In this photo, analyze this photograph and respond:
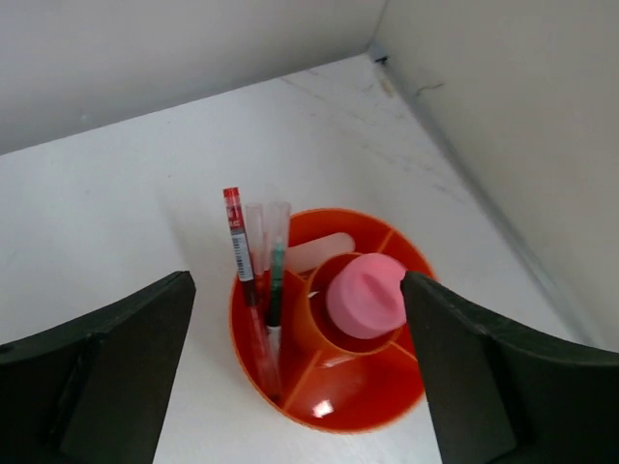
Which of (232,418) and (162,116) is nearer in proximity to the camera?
(232,418)

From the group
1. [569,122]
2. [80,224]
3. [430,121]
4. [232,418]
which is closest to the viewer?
[232,418]

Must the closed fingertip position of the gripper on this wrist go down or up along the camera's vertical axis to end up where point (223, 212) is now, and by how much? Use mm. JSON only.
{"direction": "up", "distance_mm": 40}

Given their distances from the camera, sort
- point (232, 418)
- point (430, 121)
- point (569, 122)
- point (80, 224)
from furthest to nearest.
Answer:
point (430, 121) → point (569, 122) → point (80, 224) → point (232, 418)

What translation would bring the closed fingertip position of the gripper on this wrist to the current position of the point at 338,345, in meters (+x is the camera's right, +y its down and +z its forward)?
(0.021, 0.047, 0.071)

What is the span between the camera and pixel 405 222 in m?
0.395

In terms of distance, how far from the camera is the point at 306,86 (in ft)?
1.429

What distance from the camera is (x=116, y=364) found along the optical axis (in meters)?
0.092

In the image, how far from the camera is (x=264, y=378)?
9.11 inches

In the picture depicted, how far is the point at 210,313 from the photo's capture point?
1.041 ft

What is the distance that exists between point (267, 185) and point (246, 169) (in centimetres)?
2.7

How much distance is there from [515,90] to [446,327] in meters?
0.365

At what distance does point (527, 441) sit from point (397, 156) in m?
0.387

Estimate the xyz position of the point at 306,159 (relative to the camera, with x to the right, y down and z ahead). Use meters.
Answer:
(-0.006, -0.082, 0.397)

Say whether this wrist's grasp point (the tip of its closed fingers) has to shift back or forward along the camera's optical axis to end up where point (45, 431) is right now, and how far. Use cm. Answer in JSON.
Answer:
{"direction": "back", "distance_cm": 8.1}

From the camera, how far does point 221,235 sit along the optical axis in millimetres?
345

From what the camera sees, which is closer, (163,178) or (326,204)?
(163,178)

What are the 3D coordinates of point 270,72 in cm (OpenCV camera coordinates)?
(-5.2, -20.5, 46.7)

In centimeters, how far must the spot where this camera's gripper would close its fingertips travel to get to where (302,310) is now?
7.8

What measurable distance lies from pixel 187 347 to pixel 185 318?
181 millimetres

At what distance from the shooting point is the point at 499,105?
0.397 meters

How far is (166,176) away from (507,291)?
361 mm

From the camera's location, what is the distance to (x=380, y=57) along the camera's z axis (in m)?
0.507

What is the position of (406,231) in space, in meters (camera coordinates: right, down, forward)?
(0.098, -0.006, 0.392)

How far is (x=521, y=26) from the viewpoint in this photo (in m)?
0.346

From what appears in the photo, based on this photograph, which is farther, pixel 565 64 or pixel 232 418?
pixel 565 64
